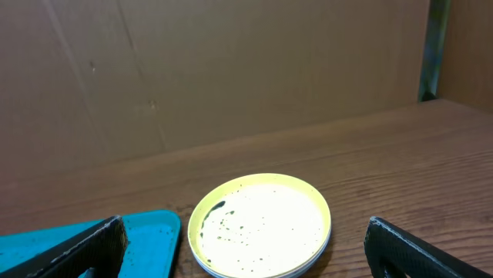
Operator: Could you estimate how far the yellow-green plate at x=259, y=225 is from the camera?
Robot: 335 mm.
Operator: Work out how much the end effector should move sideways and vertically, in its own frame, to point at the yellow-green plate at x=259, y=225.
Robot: 19 mm to the right and 174 mm down.
